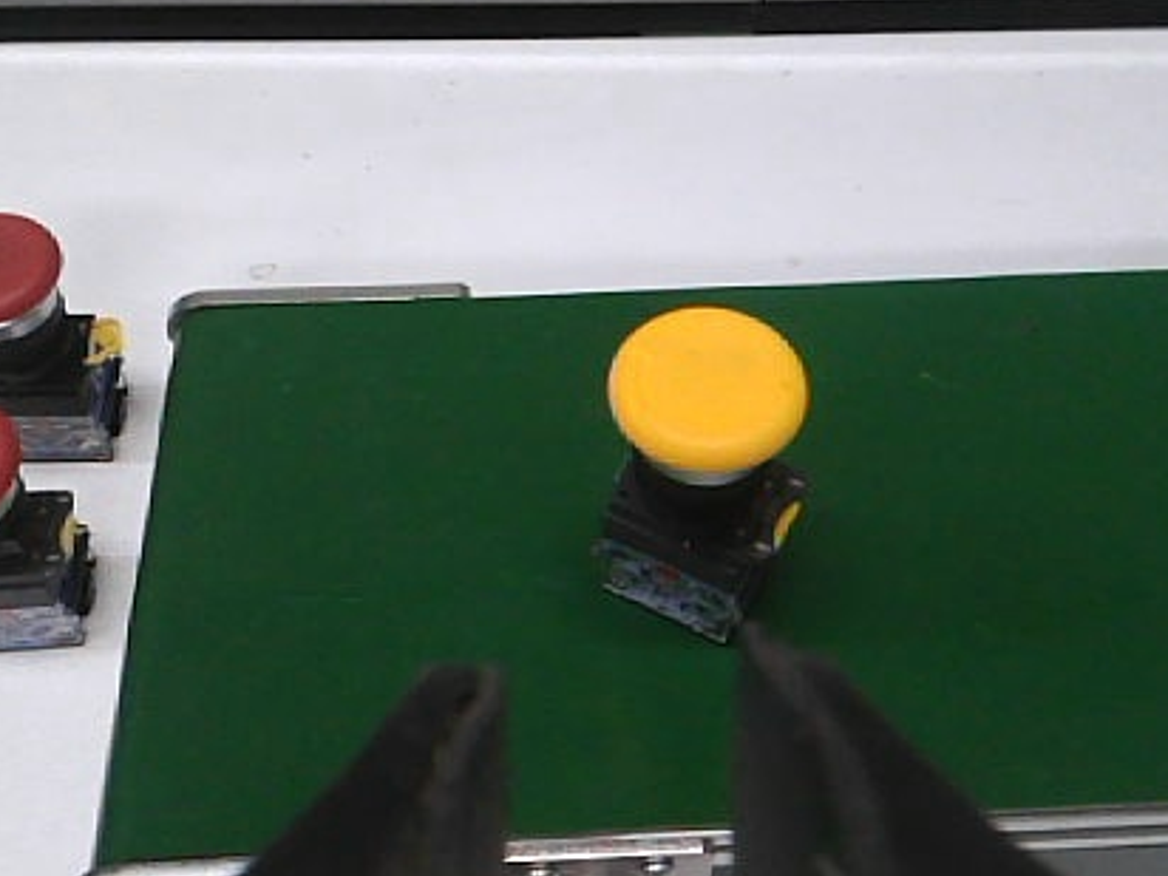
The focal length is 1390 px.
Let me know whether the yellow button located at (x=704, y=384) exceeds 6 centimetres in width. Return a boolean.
False
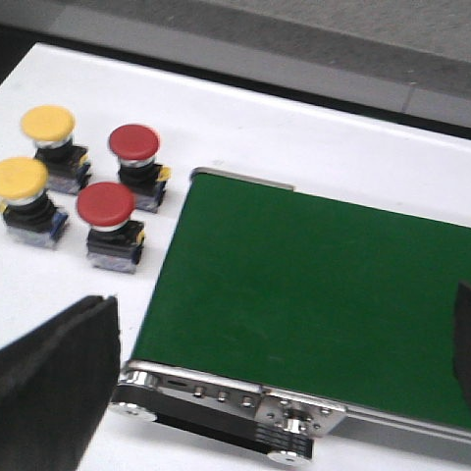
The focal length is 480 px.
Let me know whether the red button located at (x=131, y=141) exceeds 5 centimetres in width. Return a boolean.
False
